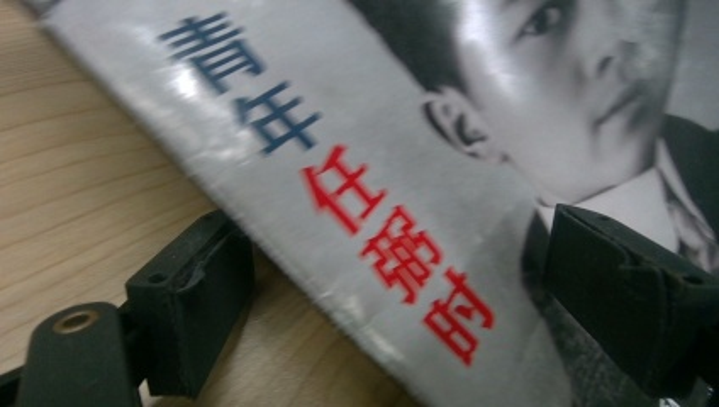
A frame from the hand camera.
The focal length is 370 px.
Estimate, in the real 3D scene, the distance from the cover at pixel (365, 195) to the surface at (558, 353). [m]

0.056 metres

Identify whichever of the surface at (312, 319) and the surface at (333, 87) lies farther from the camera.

The surface at (312, 319)

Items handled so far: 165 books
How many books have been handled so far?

165 books

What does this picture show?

A black two-fingered gripper is positioned around the edge of a grey printed cover with Chinese characters and a portrait photo, above a pale wooden surface.

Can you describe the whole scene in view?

A grey book or booklet with a black-and-white portrait and a column of blue and red Chinese characters lies at an angle over a light wood-grain surface. Two black gripper fingers reach in from the lower left and the right, on either side of its edge. The image is slightly blurred, and the top of the portrait's head is out of frame.

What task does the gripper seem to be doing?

Gripping or picking up a book

